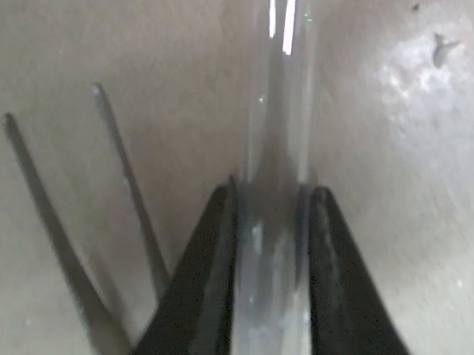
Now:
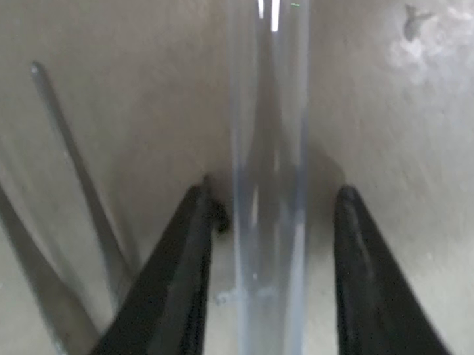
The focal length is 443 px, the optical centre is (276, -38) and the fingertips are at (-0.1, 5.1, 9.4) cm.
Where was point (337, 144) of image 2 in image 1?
[368, 170]
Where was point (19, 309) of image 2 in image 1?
[47, 345]
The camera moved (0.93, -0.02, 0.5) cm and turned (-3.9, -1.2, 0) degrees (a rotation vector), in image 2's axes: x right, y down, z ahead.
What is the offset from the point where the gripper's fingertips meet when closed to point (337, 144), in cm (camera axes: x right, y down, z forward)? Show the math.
In image 1: (368, 170)
Lens distortion: small
Corrected for the turn = (368, 170) rotated by (3.9, 1.2, 0) degrees = (375, 135)
Disparity in x = 375 − 337 = 38 px
Pixels from centre = 375 − 276 = 99 px
Depth = (focal length × move right − pixels from centre × move ahead) ÷ disparity = (443 × 0.93 − 99 × 0.5) ÷ 38 = (411.99 − 49.5) ÷ 38 = 362.49 ÷ 38 = 9.5 cm
Right of the camera ≈ 1.3 cm
Down from the camera ≈ 3.7 cm
From the fingertips = (right, down, depth) − fingertips = (1.3, 3.7, 9.5) − (-0.1, 5.1, 9.4) = (1.4, -1.4, 0.1) cm
Between the fingers? maybe
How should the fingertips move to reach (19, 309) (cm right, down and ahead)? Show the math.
In image 1: (47, 345)
Lens distortion: small
Corrected for the turn = (47, 345) rotated by (3.9, 1.2, 0) degrees = (70, 292)
Disparity in x = 70 − 19 = 51 px
Pixels from centre = 70 − 276 = -206 px
Depth = (focal length × move right − pixels from centre × move ahead) ÷ disparity = (443 × 0.93 − (-206) × 0.5) ÷ 51 = (411.99 − (-103)) ÷ 51 = 514.99 ÷ 51 = 10.1 cm
Right of the camera ≈ -5.8 cm
Down from the camera ≈ 7.4 cm
From the fingertips = (right, down, depth) − fingertips = (-5.8, 7.4, 10.1) − (-0.1, 5.1, 9.4) = (-5.7, 2.3, 0.7) cm
Between the fingers? no
